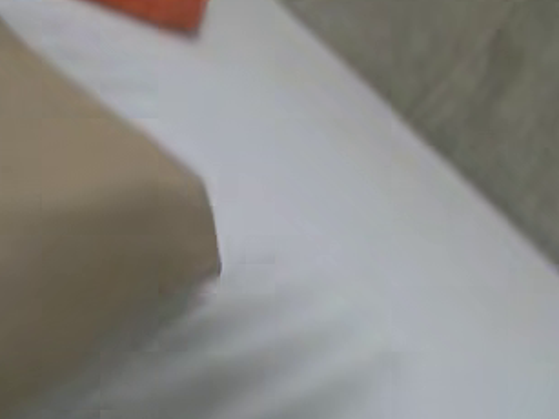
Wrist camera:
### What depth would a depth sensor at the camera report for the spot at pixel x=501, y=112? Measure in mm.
665 mm

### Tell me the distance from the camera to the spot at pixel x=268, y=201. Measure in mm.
396 mm

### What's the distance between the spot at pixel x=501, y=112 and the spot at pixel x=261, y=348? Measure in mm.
448 mm

